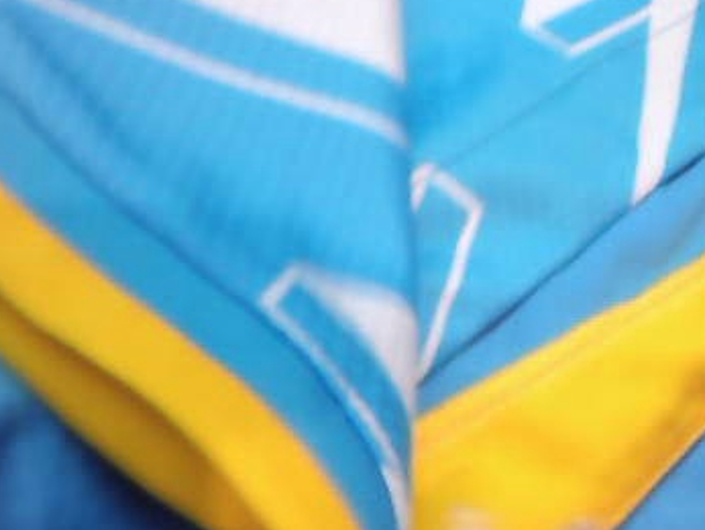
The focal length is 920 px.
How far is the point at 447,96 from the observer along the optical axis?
0.574ft

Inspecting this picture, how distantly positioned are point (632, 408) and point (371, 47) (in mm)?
79

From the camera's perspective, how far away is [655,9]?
20.2 centimetres

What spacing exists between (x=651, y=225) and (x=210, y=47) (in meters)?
0.094

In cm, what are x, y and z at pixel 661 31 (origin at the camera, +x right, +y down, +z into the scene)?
(6.9, -5.2, 20.0)

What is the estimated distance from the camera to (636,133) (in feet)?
0.611

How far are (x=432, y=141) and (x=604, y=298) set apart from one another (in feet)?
0.144

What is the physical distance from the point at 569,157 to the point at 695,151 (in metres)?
0.032

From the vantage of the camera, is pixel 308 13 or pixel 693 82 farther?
pixel 693 82

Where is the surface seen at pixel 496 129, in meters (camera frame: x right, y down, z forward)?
(0.027, -0.026, 0.175)

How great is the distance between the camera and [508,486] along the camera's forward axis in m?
0.150

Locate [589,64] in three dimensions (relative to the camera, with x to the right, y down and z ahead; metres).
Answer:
(0.050, -0.042, 0.190)

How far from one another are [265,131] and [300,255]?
2.0 centimetres

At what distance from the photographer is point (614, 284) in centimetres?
17.3

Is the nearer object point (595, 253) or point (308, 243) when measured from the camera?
point (308, 243)

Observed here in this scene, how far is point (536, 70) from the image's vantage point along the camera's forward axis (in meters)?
0.185

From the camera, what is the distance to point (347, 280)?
0.419 ft

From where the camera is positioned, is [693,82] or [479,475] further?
[693,82]

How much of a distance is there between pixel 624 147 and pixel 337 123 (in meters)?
0.073

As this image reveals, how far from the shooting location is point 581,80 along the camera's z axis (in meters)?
0.188

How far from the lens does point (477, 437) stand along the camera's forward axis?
15.2cm
